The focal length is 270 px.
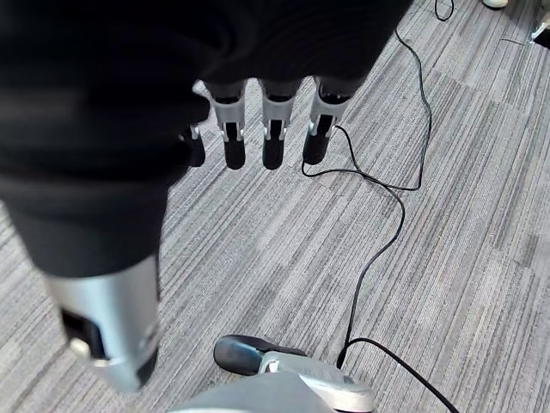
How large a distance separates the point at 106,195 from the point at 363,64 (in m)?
0.078

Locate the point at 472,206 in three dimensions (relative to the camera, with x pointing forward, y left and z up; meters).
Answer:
(0.751, -0.565, 0.042)

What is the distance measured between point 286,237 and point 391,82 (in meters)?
0.657

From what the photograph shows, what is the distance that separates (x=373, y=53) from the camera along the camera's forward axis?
0.077 meters

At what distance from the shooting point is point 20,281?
604 mm

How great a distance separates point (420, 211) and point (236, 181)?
50.8cm

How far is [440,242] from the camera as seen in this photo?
705 millimetres

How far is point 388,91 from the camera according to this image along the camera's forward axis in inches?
34.82

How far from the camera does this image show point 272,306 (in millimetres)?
621

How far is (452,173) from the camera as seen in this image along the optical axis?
78.8cm

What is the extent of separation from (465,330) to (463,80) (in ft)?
2.702

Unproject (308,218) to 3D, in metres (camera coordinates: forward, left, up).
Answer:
(0.708, -0.103, 0.008)

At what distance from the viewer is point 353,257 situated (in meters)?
0.676

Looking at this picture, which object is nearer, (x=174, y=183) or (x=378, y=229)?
(x=174, y=183)

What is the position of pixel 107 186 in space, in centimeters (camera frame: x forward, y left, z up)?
(6.1, 3.7, 0.8)

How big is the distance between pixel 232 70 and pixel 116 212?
4.7 cm

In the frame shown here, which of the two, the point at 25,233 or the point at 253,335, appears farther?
the point at 253,335

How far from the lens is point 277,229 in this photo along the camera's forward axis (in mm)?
691

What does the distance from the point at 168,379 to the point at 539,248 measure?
97.6 cm

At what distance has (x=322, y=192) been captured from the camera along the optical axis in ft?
2.429

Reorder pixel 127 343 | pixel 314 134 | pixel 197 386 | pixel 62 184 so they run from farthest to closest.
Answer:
pixel 197 386 → pixel 314 134 → pixel 127 343 → pixel 62 184

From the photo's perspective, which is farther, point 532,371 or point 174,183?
point 532,371

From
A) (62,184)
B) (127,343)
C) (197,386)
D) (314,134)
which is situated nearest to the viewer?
(62,184)
